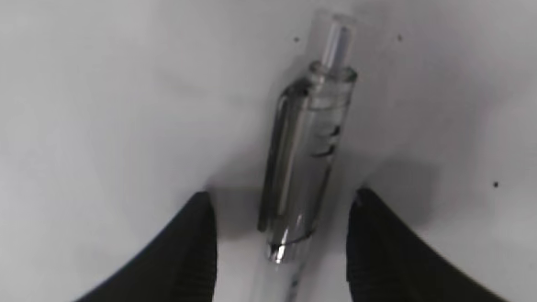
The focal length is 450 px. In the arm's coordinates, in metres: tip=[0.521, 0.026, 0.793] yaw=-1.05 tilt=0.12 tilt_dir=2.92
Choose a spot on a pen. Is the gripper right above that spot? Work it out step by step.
Pen: at (305, 182)
Where the gripper would land: (279, 204)
Offset right in the image ≈ 0.007 m
Offset up in the image ≈ 0.016 m
Image right, in the arm's axes = (cos(yaw), sin(yaw)) = (cos(-1.05), sin(-1.05)) = (0.498, -0.867)
Image up, in the arm's axes = (-sin(yaw), cos(yaw)) = (0.867, 0.498)
Move = offset right × image right + offset up × image up = 0.007 × (0.498, -0.867) + 0.016 × (0.867, 0.498) = (0.017, 0.002) m
Goal = tip + move = (0.521, 0.026) + (0.017, 0.002) = (0.538, 0.028) m
Distance to move = √(0.017² + 0.002²) = 0.017 m
Lined up (within 0.02 m)? 0.017 < 0.02, so yes
